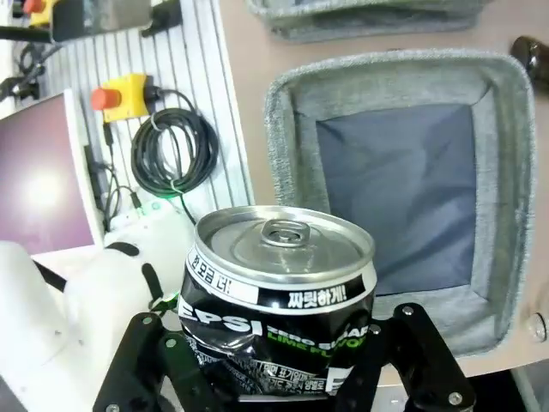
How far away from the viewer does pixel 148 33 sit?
458mm

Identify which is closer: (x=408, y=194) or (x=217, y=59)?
(x=408, y=194)

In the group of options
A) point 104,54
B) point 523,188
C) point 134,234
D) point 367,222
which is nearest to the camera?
point 523,188

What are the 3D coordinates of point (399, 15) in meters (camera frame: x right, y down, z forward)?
(0.109, -0.172, 0.218)

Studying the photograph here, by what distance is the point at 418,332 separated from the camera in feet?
0.320

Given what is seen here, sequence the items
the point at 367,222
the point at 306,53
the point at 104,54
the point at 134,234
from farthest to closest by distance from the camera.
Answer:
the point at 104,54, the point at 134,234, the point at 367,222, the point at 306,53

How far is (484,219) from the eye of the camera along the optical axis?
278 millimetres

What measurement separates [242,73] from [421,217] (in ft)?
0.800

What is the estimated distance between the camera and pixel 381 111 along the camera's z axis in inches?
10.99

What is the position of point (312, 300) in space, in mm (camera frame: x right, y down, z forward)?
(11, 25, 86)

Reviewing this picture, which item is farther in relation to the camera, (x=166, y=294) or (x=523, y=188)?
(x=166, y=294)

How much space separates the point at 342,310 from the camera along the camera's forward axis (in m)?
0.088

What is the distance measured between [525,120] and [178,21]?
1.676ft

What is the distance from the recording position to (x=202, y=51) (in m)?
0.447

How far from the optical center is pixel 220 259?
9.2cm

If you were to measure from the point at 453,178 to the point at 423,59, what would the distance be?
0.452 feet

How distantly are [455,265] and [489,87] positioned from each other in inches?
7.60

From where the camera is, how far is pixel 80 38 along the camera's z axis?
0.351 meters

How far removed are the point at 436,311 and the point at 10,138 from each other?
2.718 ft

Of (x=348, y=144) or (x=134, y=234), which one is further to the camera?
(x=134, y=234)

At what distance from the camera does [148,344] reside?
0.096 meters

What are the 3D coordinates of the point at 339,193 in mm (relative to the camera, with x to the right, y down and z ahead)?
(66, -19, 315)

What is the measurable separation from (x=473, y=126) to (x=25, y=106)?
2.518 feet
